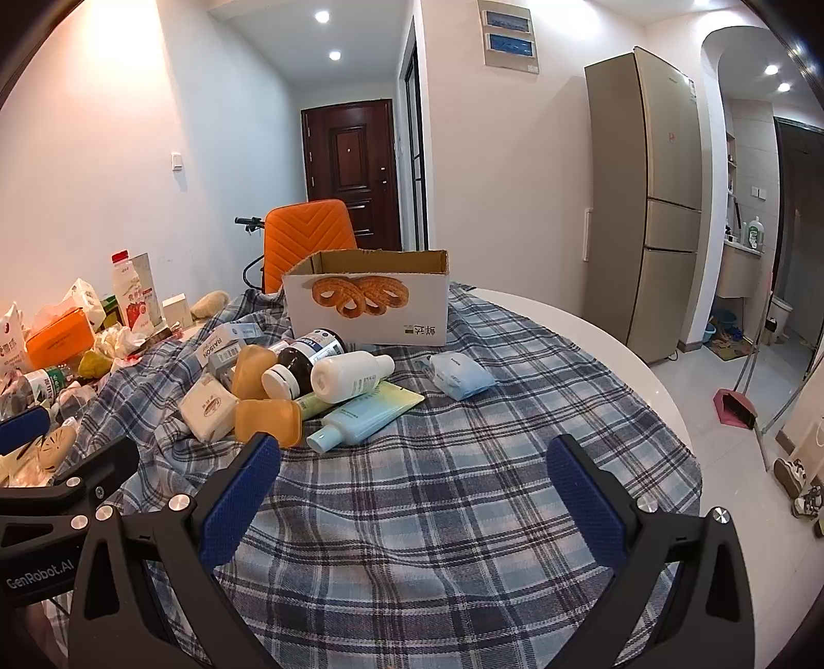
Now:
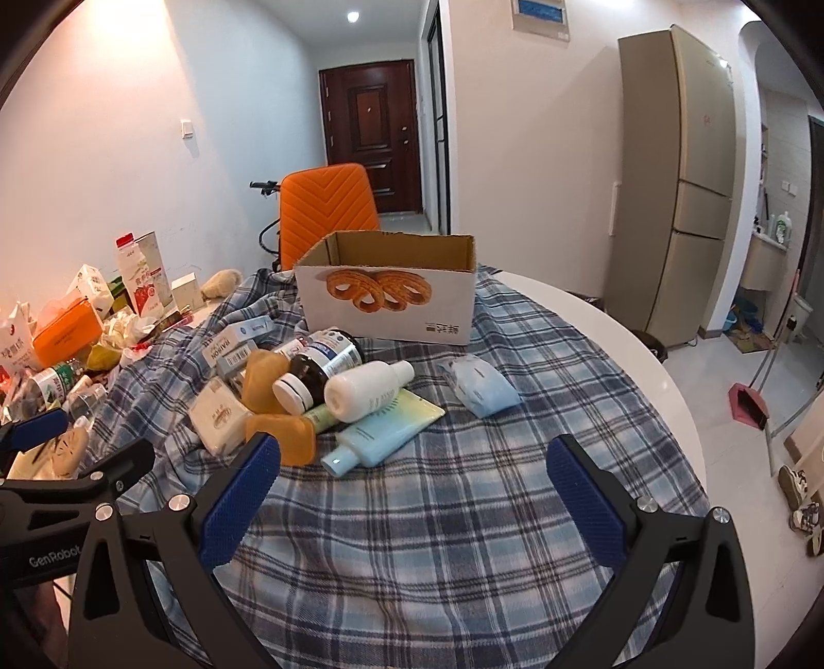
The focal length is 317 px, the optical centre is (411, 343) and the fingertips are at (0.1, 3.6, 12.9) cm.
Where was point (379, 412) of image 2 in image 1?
[362, 397]
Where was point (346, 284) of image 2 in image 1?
[330, 291]
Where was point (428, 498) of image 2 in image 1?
[412, 470]
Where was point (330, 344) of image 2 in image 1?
[316, 339]
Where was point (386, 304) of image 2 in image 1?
[367, 309]
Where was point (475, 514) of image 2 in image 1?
[459, 482]
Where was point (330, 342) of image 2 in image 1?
[316, 338]
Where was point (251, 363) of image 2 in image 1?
[241, 360]
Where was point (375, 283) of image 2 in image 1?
[357, 289]
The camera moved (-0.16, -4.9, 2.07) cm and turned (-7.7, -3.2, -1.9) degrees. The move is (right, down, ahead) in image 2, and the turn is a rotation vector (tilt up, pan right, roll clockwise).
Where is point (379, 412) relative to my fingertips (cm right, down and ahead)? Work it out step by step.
Same point in image 1: (362, 397)
Lens distortion: small
Without the rotation = (362, 397) rotated by (7.7, 3.2, 1.9) degrees = (380, 352)
Shift in y = 352 − 412 = -60 px
Pixels from centre = 352 − 343 = 9 px
Depth = (focal length × move down − pixels from centre × move ahead) ÷ shift = (317 × (-4.9) − 9 × 2.07) ÷ (-60) = (-1553.3 − 18.63) ÷ (-60) = -1571.93 ÷ (-60) = 26.2 cm
Right of the camera = (x − centre x) × depth ÷ focal length = (379 − 411) × 26.2 ÷ 317 = -2.6 cm
Down from the camera = (y − centre y) × depth ÷ focal length = (412 − 343) × 26.2 ÷ 317 = 5.7 cm
From the fingertips = (right, down, depth) − fingertips = (-2.6, 5.7, 26.2) − (0.1, 3.6, 12.9) = (-2.7, 2.1, 13.3) cm
Between the fingers? no
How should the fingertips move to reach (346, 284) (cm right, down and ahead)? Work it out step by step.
Same point in image 1: (330, 291)
Lens distortion: small
Without the rotation = (330, 291) rotated by (7.7, 3.2, 1.9) degrees = (349, 244)
Shift in y = 244 − 284 = -40 px
Pixels from centre = 244 − 343 = -99 px
Depth = (focal length × move down − pixels from centre × move ahead) ÷ shift = (317 × (-4.9) − (-99) × 2.07) ÷ (-40) = (-1553.3 − (-204.93)) ÷ (-40) = -1348.37 ÷ (-40) = 33.7 cm
Right of the camera ≈ -7.0 cm
Down from the camera ≈ -6.5 cm
From the fingertips = (right, down, depth) − fingertips = (-7.0, -6.5, 33.7) − (0.1, 3.6, 12.9) = (-7.1, -10.1, 20.8) cm
Between the fingers? no
